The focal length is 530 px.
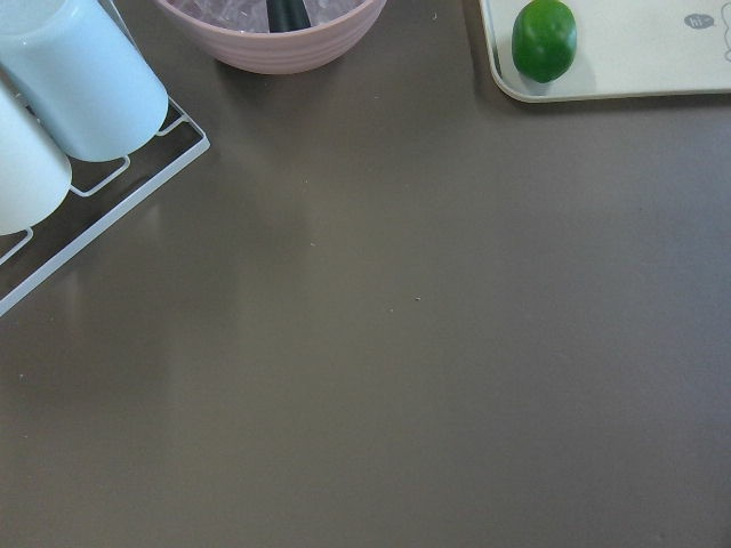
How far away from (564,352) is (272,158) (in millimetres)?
270

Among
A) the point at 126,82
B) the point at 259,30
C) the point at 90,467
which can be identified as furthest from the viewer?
the point at 259,30

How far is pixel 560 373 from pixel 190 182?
1.038 ft

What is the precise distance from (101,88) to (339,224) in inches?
7.27

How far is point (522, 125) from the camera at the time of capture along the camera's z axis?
1.449 ft

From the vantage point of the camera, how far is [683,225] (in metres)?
0.42

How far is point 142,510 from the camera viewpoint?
35.4cm

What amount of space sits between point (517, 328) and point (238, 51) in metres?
0.28

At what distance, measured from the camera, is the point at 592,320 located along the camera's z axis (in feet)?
1.32

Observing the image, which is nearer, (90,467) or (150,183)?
(90,467)

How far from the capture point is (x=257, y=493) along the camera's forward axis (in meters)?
0.36

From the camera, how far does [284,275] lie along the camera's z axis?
15.73 inches

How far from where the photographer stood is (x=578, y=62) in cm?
45.8

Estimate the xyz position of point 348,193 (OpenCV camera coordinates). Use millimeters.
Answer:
(-13, -66, 419)

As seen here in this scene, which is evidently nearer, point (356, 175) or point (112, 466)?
point (112, 466)

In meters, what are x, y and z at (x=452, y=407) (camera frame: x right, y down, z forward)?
(0.062, 0.093, 0.380)

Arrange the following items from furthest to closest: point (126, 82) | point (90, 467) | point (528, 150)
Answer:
point (528, 150), point (90, 467), point (126, 82)

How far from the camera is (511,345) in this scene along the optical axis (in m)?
0.39

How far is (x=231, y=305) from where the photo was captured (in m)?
0.39

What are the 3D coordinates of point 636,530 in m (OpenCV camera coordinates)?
(0.186, 0.175, 0.364)

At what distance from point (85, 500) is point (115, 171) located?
23.7cm

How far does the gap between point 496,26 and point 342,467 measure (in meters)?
0.39

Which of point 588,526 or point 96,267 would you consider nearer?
point 588,526
